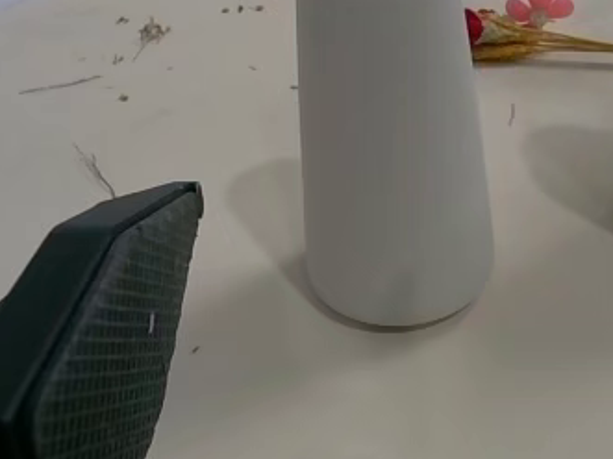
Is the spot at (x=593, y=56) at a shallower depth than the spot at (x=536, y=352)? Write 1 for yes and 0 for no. 0
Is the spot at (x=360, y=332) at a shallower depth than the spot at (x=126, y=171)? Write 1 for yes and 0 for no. 1
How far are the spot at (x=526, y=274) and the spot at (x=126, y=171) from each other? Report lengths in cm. 20.9
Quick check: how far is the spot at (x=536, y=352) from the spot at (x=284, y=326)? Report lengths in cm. 8.9
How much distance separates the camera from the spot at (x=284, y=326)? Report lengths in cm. 26.8
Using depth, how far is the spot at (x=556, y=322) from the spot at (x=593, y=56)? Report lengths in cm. 22.7
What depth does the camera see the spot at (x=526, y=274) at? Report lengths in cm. 27.1
